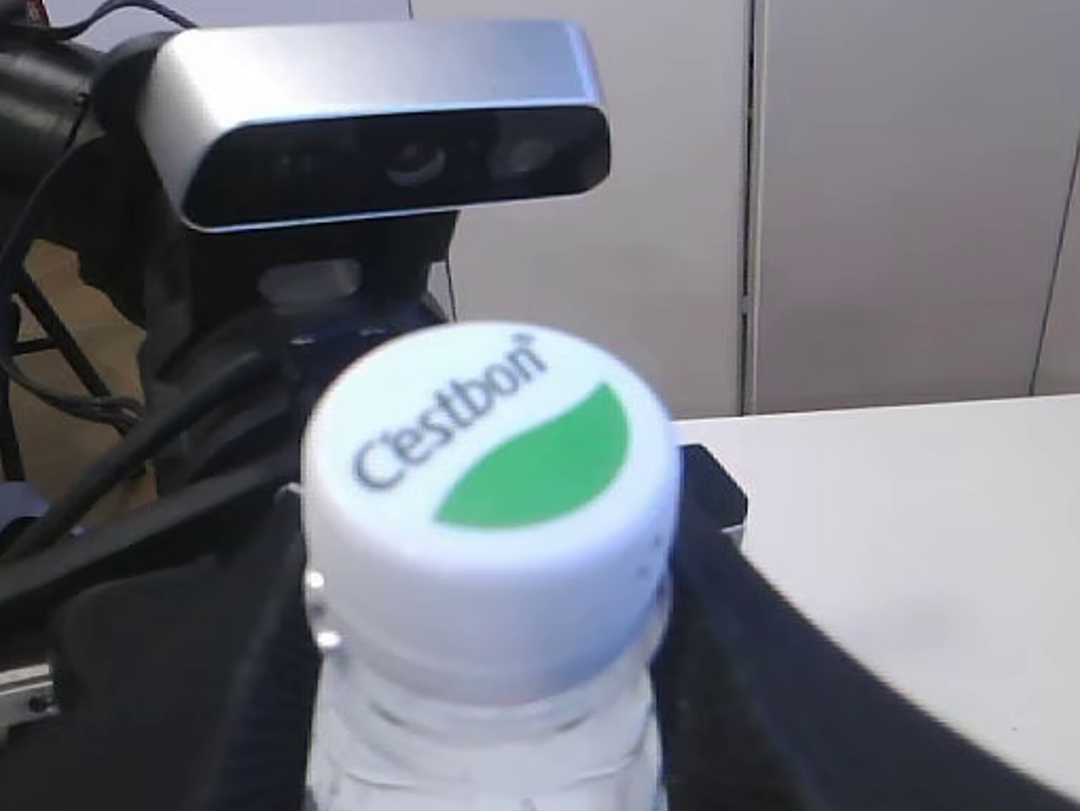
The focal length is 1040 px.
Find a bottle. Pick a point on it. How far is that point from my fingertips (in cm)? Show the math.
Where the fingertips would meet: pixel (478, 519), depth ≈ 12.1 cm
Bottle: pixel (492, 462), depth ≈ 9.4 cm
Ahead = object depth − fingertip depth = 9.4 − 12.1 = -2.7 cm
Right of the fingertips ≈ 0.2 cm
Down from the fingertips ≈ -1.1 cm
Straight-line distance = √(ahead² + right² + down²) = √((-2.7)² + 0.2² + (-1.1)²) = 2.9 cm
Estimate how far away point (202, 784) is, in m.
0.066
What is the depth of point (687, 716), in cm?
9.4
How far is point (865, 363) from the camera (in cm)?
140.2
